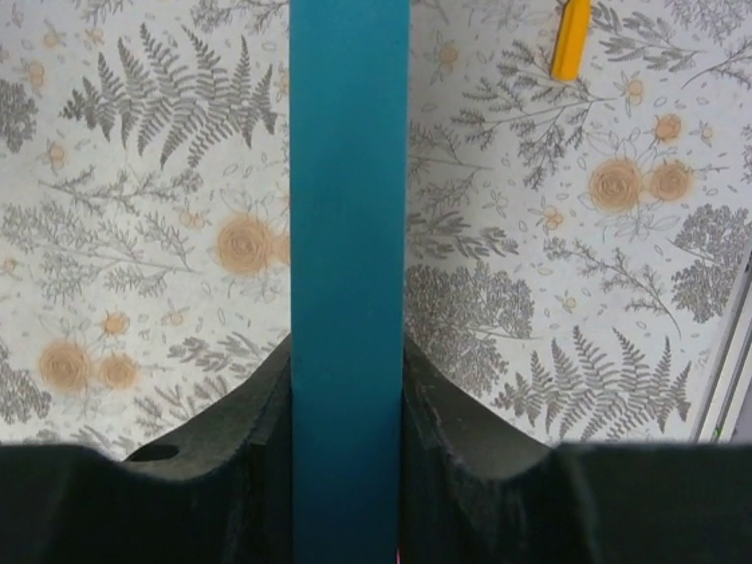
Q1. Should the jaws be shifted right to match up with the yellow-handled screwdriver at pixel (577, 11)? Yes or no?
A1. yes

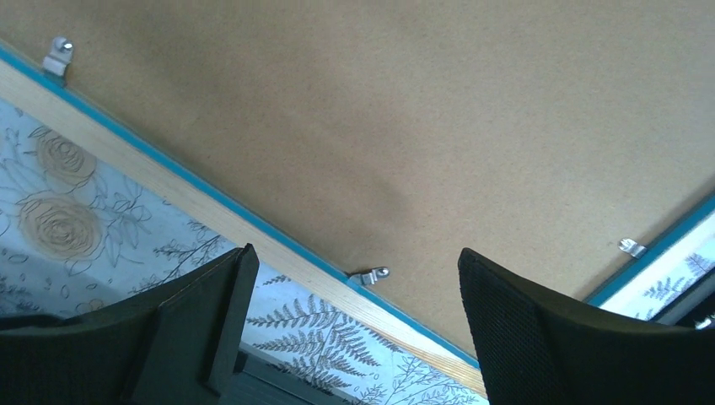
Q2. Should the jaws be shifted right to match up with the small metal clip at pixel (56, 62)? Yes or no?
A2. no

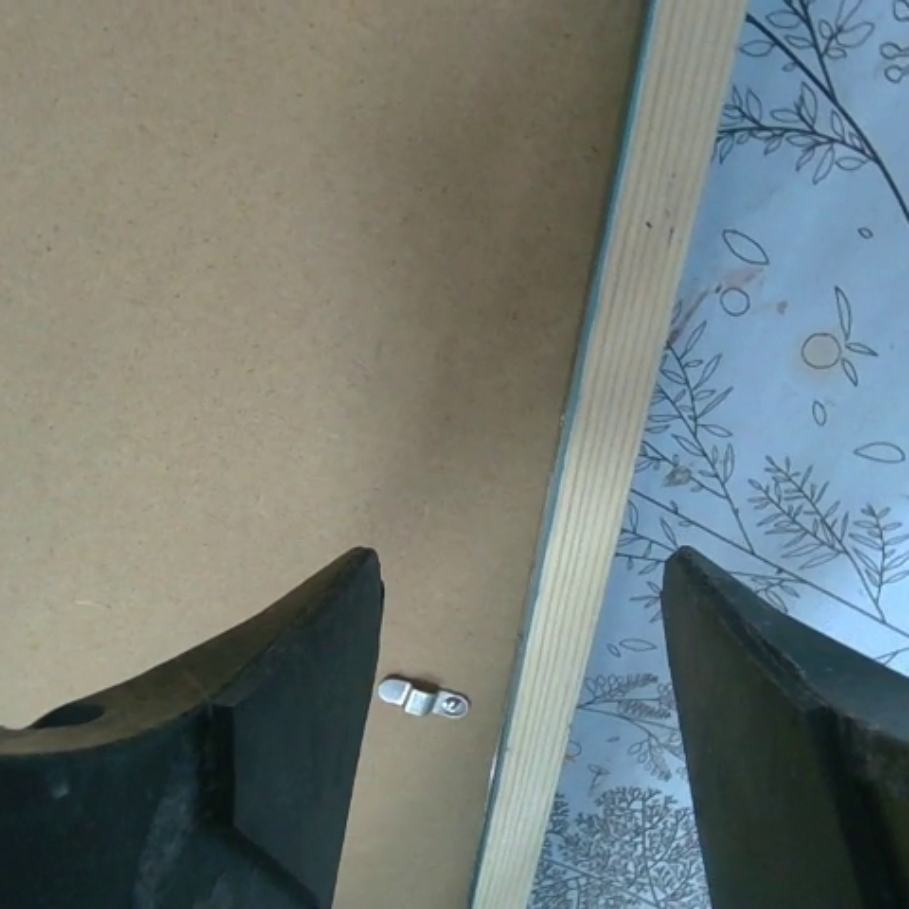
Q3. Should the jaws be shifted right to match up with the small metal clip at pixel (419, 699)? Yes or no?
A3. no

